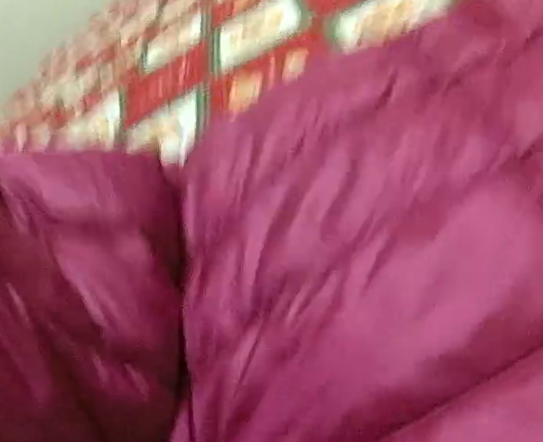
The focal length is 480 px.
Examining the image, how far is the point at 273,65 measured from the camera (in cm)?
31.2

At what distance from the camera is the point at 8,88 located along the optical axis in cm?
203.3

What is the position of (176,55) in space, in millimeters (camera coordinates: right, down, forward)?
(-80, -162, 440)

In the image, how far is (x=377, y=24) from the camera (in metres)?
0.28

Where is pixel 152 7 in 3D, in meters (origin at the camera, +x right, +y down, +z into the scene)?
(-0.162, -0.353, 0.709)

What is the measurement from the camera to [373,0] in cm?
29.9

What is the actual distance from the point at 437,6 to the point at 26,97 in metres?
1.00

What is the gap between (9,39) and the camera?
1.91 meters

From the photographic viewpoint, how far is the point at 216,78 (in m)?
0.35

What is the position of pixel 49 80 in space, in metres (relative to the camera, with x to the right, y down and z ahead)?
(-0.439, -0.323, 0.918)

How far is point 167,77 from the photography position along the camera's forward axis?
416 mm

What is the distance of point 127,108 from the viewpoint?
42.5 cm

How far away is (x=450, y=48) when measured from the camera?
190 millimetres
